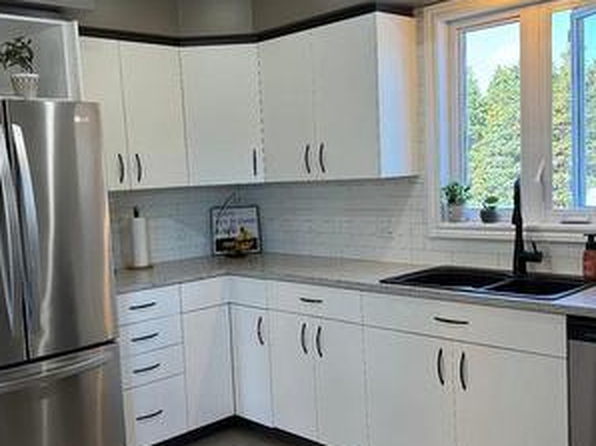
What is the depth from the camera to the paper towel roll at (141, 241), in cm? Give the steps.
Edges: (136, 206), (141, 268)
True span across the line of sight ≈ 35.9 cm
Span in the image = sqrt((141 - 136)^2 + (268 - 206)^2) = 62 px
Focal length ≈ 690 px
Depth = focal length * true span / span in the image = 690 * 35.9 / 62 = 399.5 cm
